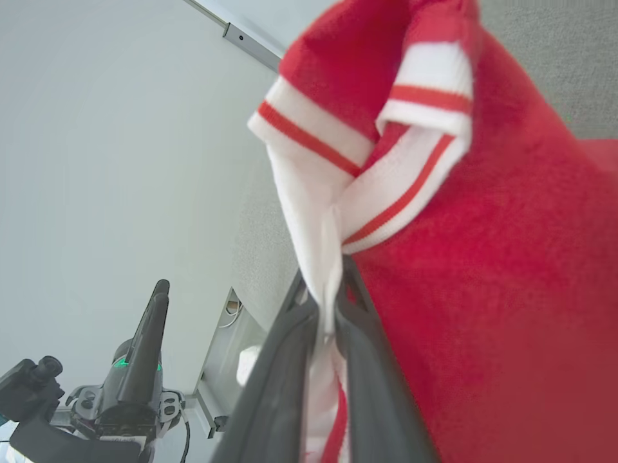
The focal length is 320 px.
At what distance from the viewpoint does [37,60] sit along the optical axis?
580mm

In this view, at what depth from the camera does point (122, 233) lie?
2.322 ft

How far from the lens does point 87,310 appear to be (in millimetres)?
707

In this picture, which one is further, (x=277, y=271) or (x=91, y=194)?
(x=91, y=194)

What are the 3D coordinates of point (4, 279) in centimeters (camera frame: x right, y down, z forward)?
(-58.3, 9.2, 63.6)

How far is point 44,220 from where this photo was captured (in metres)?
0.645

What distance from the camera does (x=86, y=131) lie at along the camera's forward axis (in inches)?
25.34

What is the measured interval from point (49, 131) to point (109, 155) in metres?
0.101

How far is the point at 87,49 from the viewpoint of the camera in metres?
0.607

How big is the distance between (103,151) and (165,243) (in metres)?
0.223

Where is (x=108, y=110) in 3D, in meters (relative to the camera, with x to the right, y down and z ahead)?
(-0.394, -0.238, 0.650)

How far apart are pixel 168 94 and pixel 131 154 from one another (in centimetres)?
14.8

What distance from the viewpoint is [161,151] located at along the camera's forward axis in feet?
2.315

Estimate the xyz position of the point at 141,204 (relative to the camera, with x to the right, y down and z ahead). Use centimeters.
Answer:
(-36.0, -5.9, 71.3)

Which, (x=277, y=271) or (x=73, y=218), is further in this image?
(x=73, y=218)

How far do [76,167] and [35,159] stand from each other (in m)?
0.064

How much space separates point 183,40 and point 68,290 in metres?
0.570

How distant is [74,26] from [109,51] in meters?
0.063

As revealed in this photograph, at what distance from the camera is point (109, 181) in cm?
67.9

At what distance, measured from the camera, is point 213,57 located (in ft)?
2.295

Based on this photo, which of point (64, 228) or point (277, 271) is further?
point (64, 228)
